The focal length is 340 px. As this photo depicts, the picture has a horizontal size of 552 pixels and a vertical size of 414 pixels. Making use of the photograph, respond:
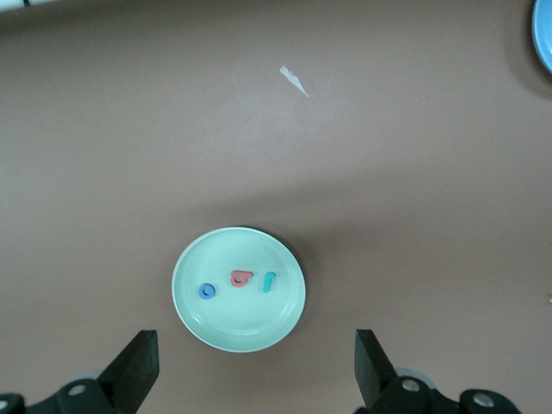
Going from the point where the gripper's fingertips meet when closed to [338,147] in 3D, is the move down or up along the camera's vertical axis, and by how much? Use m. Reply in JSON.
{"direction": "up", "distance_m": 0.154}

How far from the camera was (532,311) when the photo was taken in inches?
20.37

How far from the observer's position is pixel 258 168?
49.0 centimetres

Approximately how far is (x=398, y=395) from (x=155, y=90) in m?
0.485

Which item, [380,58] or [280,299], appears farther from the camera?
[280,299]

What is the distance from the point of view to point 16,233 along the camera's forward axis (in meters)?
0.517

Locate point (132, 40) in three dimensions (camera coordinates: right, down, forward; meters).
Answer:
(-0.204, -0.237, 0.462)

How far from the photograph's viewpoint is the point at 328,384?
551 mm

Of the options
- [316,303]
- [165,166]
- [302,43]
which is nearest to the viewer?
[302,43]

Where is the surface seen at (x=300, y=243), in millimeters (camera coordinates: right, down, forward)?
(33, 50, 508)

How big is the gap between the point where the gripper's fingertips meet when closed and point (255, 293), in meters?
0.363

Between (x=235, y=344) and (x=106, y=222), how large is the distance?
27.6cm

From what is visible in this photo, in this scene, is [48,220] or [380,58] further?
[48,220]

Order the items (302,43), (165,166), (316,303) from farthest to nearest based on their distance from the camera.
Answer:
(316,303)
(165,166)
(302,43)

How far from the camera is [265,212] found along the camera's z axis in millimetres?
501

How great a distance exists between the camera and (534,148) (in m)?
0.473

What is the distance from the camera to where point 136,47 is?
46.3cm

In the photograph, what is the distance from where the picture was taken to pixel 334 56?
458mm

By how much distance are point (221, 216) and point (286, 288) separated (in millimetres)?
150

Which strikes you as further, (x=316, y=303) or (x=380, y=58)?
(x=316, y=303)

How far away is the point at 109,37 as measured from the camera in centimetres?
46.1

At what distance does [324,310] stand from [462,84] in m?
0.387

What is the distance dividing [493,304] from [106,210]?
61.6cm

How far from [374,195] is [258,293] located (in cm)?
23.2

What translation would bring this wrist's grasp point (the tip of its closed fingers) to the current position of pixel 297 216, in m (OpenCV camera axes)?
(0.039, -0.053, 0.337)

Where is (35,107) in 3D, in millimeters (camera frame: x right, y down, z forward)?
(-353, -150, 482)

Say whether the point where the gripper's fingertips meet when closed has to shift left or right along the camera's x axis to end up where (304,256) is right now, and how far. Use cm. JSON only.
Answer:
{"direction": "right", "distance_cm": 5.0}
